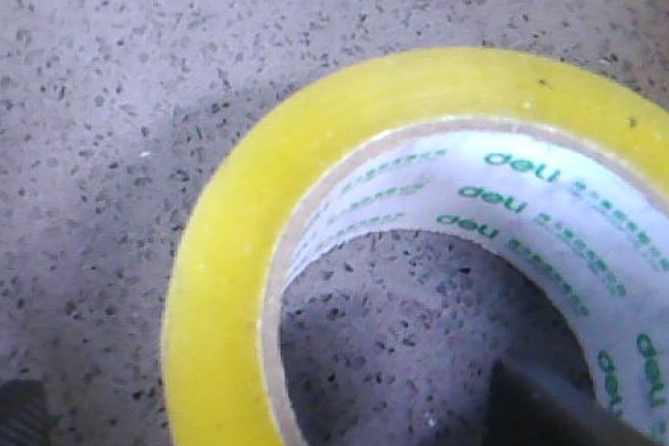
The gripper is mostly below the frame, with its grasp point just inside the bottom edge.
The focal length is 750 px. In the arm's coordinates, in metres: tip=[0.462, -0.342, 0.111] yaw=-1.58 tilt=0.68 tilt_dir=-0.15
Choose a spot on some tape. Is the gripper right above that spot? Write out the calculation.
Tape: pixel (530, 157)
Where the gripper would land: (282, 445)
Gap right in the image ~ 0.043 m
Gap up in the image ~ 0.050 m
Image right, in the arm's axes = (cos(yaw), sin(yaw)) = (cos(-1.58), sin(-1.58)) = (-0.009, -1.000)
Image up, in the arm's axes = (-sin(yaw), cos(yaw)) = (1.000, -0.009)
Move = gap right * image right + gap up * image up = 0.043 * (-0.009, -1.000) + 0.050 * (1.000, -0.009) = (0.050, -0.043) m
Goal = tip + move = (0.462, -0.342) + (0.050, -0.043) = (0.512, -0.385) m
Length of the move = sqrt(0.050**2 + (-0.043)**2) = 0.066 m
Lined up (within 0.02 m)? 0.066 >= 0.02, so no
